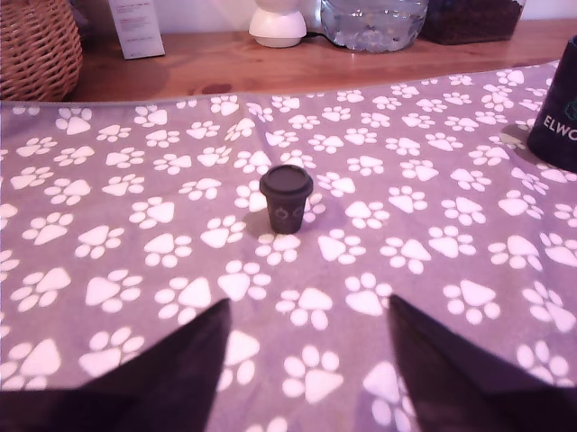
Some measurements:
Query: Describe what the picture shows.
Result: A small dark object shaped like a takeaway coffee cup stands on a purple cloth with white paw prints, with a basket and other items around the edges.
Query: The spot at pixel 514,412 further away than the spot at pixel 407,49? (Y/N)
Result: N
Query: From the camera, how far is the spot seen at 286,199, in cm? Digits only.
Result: 25.9
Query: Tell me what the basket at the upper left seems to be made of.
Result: Woven wicker
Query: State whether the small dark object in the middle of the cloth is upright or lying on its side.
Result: Upright
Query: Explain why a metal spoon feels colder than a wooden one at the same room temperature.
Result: Metal conducts heat away from your hand faster than wood does.
